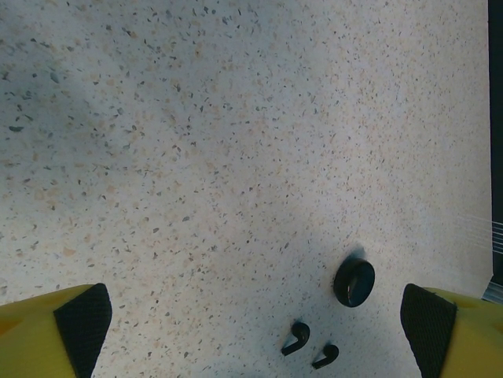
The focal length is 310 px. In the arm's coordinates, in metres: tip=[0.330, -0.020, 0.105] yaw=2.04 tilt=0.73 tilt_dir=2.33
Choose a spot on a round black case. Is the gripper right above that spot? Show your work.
Round black case: at (354, 282)
Going straight down, the gripper lands at: (141, 214)
Gap right in the image ≈ 0.185 m
Gap up in the image ≈ -0.107 m
Image right, in the arm's axes = (cos(yaw), sin(yaw)) = (cos(2.04), sin(2.04)) = (-0.452, 0.892)
Image up, in the arm's axes = (-sin(yaw), cos(yaw)) = (-0.892, -0.452)
Move = gap right × image right + gap up × image up = 0.185 × (-0.452, 0.892) + (-0.107) × (-0.892, -0.452) = (0.012, 0.213) m
Goal = tip + move = (0.330, -0.020) + (0.012, 0.213) = (0.342, 0.193) m
Distance to move = √(0.012² + 0.213²) = 0.213 m
Lined up (within 0.02 m)? 0.213 ≥ 0.02, so no
